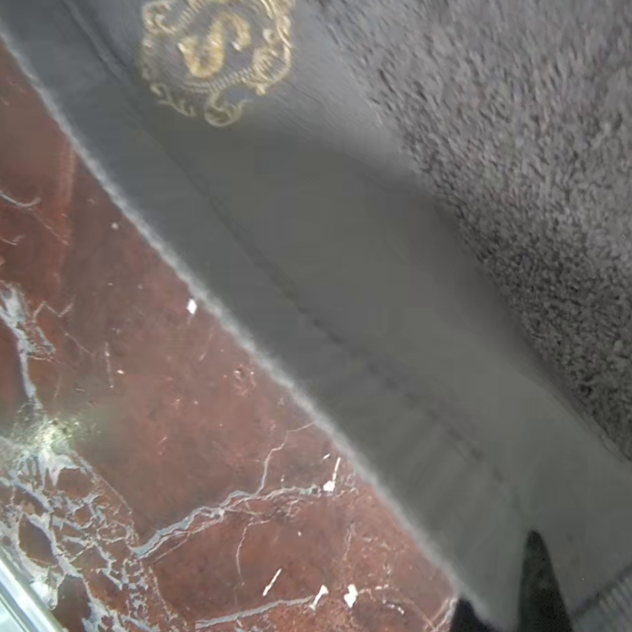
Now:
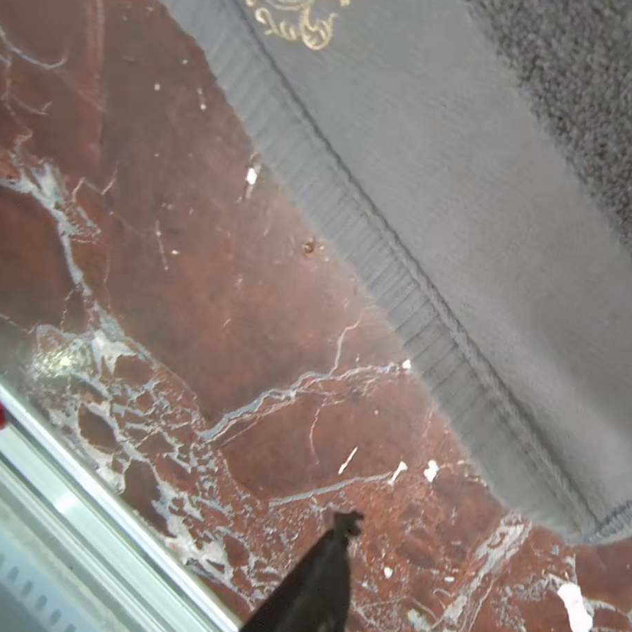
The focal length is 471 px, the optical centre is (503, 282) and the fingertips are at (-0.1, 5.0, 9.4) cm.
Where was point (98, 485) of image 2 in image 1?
[32, 601]
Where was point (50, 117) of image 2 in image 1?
[20, 247]
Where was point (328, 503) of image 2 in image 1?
[253, 626]
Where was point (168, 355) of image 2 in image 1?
[108, 469]
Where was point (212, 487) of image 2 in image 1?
[141, 606]
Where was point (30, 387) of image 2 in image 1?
out of view
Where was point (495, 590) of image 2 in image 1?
out of view
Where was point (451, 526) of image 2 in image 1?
out of view
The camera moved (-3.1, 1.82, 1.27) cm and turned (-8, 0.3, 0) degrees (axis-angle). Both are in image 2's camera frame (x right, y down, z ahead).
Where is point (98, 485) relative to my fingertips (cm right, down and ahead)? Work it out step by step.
In image 1: (32, 601)
Lens distortion: small, but non-square pixels can throw off triangulation
Estimated depth ~ 23.3 cm
Right of the camera ~ -20.1 cm
Down from the camera ~ 9.4 cm
From the fingertips = (right, down, depth) - fingertips = (-20.1, 9.4, 23.3) - (-0.1, 5.0, 9.4) = (-20.0, 4.4, 13.9) cm
Is that point where the fingertips would close? no
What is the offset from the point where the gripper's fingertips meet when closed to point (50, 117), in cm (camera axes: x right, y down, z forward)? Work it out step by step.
In image 1: (20, 247)
Lens distortion: small, but non-square pixels can throw off triangulation
Estimated depth ~ 17.9 cm
Right of the camera ~ -17.3 cm
Down from the camera ~ -5.9 cm
From the fingertips = (right, down, depth) - fingertips = (-17.3, -5.9, 17.9) - (-0.1, 5.0, 9.4) = (-17.2, -10.9, 8.5) cm
Is that point where the fingertips would close? no
